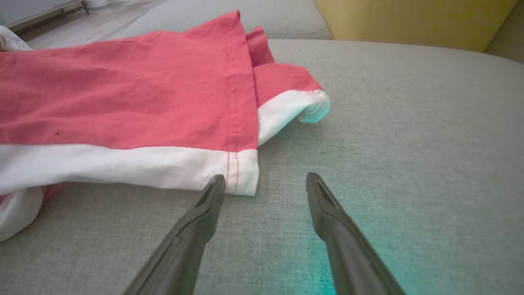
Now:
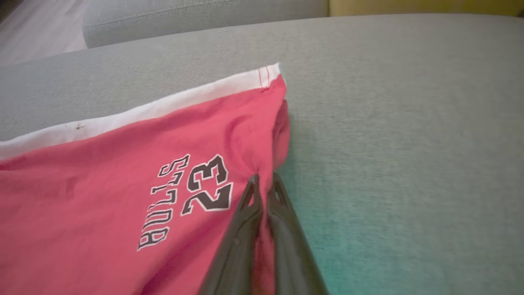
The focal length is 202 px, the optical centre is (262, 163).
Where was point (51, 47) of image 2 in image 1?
hidden
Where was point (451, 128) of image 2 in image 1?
[460, 79]
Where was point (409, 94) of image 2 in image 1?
[422, 63]
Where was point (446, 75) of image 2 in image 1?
[444, 58]
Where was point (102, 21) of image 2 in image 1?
[139, 30]
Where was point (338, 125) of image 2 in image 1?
[376, 72]
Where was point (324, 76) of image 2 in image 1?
[355, 51]
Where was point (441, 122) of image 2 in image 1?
[452, 76]
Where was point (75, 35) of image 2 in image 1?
hidden
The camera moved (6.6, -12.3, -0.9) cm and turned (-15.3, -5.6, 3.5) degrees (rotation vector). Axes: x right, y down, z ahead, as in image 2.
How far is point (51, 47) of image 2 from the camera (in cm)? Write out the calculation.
Match in image 1: hidden, so can't triangulate
Estimated depth ≈ 115.4 cm
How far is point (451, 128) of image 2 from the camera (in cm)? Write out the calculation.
Match in image 1: (460, 79)
Lens distortion: too large to triangulate
Estimated depth ≈ 16.2 cm
